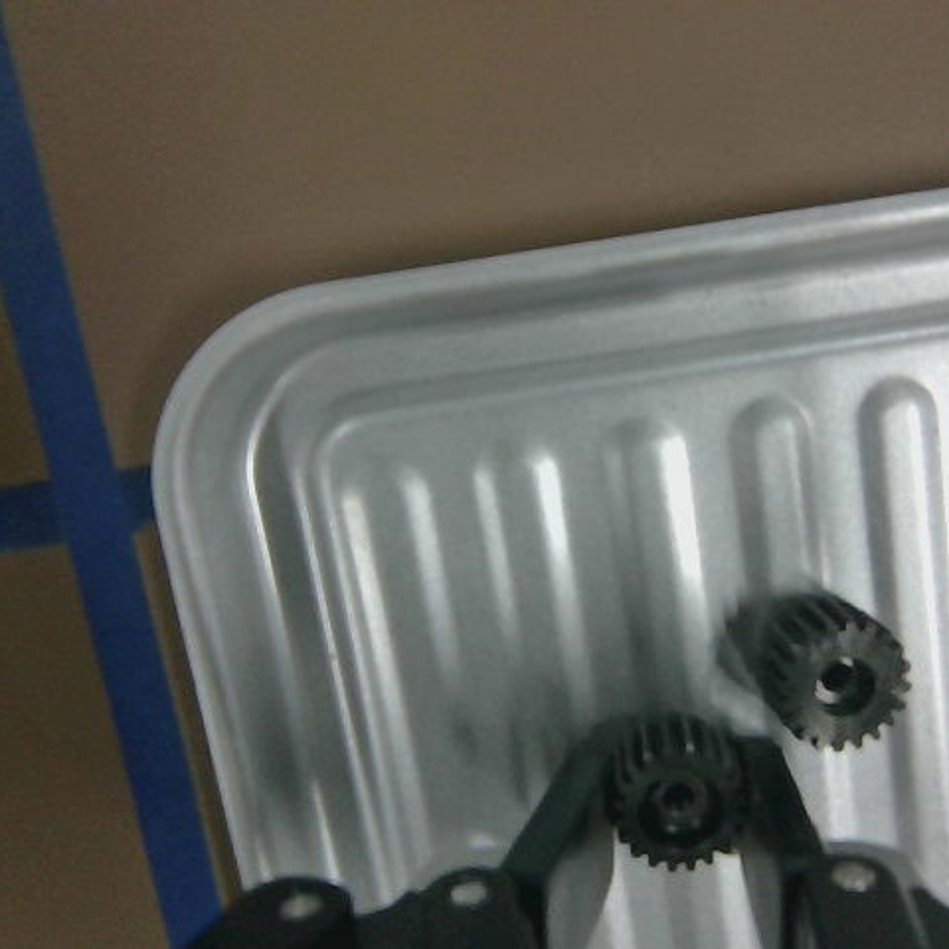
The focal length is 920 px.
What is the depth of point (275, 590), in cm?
14.8
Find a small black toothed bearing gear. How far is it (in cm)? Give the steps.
Position in the image: (675, 781)
Opposite edges: (677, 714), (677, 866)
Span in pixels = 866 − 714 = 152 px
Physical span ≈ 2.3 cm
Distance = focal length × physical span / span in pixels = 920 × 2.3 / 152 = 13.9 cm
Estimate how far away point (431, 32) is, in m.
0.138
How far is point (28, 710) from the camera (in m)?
0.152
